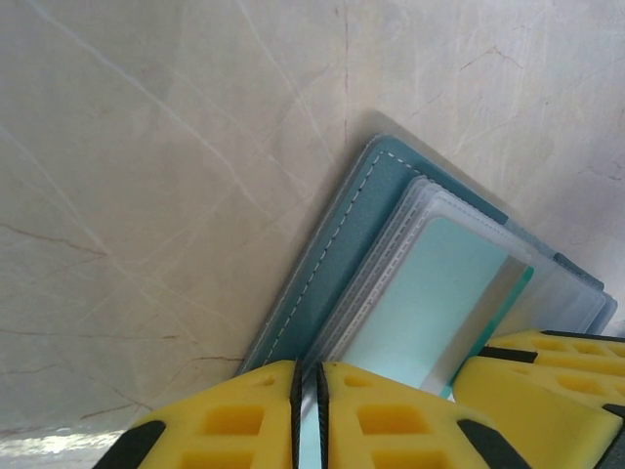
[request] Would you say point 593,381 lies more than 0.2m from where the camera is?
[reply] nope
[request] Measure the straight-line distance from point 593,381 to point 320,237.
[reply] The distance is about 0.085m.
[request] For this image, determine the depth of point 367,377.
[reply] 0.079m or so.
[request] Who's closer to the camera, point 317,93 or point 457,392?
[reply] Closer: point 317,93
